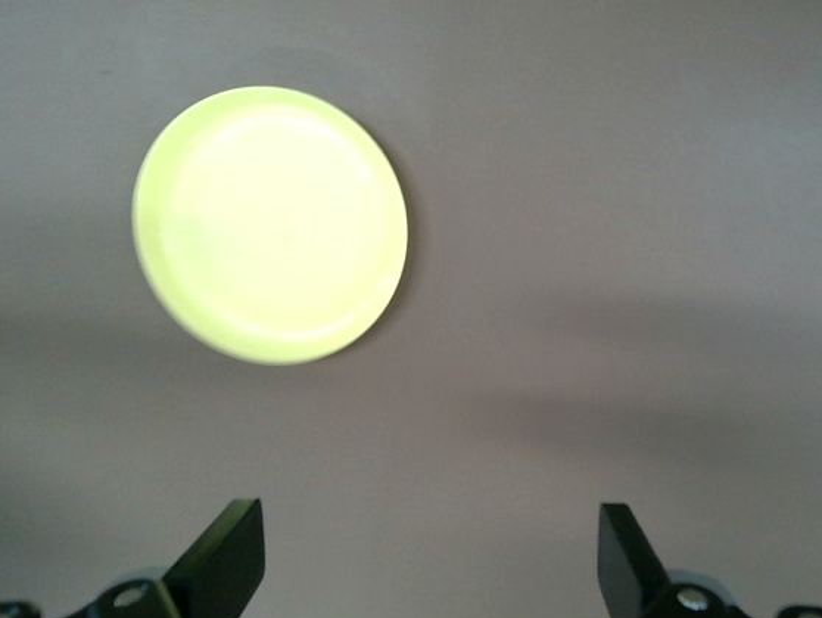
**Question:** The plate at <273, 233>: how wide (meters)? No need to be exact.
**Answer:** 0.18 m.

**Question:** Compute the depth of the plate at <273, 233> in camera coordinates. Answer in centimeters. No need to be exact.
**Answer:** 39 cm.

